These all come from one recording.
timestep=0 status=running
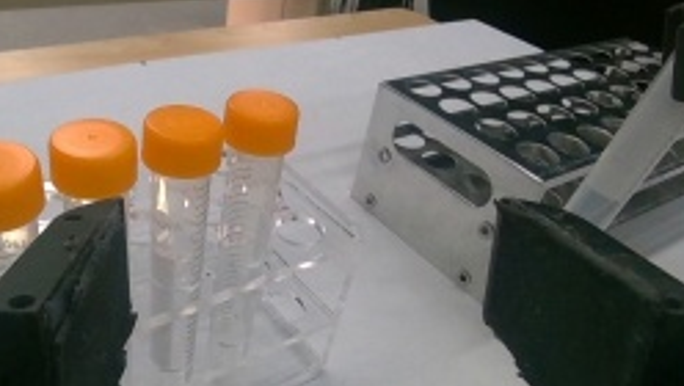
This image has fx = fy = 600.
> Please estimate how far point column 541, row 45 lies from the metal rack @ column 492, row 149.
About 119.2 centimetres.
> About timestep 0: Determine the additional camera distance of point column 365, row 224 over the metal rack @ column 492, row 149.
About 6.1 centimetres.
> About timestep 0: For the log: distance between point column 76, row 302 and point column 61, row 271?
About 0.4 centimetres.
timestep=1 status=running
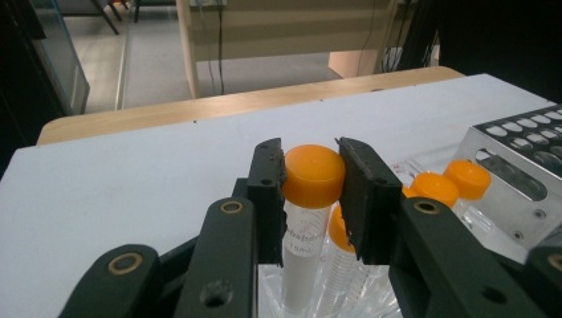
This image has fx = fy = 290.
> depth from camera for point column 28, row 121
About 108.1 centimetres.
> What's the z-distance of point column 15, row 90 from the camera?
About 101.6 centimetres.
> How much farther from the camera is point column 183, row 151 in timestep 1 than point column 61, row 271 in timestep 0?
27.0 centimetres.
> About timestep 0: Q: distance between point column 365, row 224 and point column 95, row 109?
About 19.9 centimetres.
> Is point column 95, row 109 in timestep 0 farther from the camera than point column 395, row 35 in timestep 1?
No.
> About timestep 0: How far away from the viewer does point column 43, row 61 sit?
About 47.9 centimetres.
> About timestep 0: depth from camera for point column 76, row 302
About 7.1 centimetres.
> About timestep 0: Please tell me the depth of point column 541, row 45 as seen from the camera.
About 138.1 centimetres.
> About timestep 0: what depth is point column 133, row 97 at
About 41.0 centimetres.
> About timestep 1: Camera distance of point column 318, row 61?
About 251.3 centimetres.
